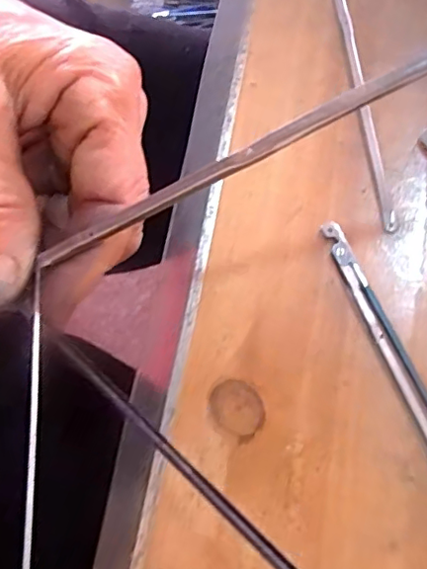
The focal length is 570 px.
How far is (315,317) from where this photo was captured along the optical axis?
21.4cm

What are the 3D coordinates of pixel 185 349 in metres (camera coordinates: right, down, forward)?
(-0.008, 0.020, 0.221)

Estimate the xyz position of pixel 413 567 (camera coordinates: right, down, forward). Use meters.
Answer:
(0.066, 0.088, 0.198)

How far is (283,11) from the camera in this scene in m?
0.24

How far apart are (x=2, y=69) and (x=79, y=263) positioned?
61 millimetres

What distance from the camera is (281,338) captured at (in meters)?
0.22

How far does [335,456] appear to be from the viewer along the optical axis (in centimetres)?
20.6

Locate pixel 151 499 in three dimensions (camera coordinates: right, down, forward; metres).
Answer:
(-0.017, 0.067, 0.216)

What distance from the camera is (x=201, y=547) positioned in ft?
0.69

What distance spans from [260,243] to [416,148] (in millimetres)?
73

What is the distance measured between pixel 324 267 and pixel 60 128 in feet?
0.34

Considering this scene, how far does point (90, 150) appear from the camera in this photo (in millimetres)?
178

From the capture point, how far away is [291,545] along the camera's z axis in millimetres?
205

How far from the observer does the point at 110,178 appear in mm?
179

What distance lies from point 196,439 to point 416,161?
0.13m

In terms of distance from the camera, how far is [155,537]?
0.21m
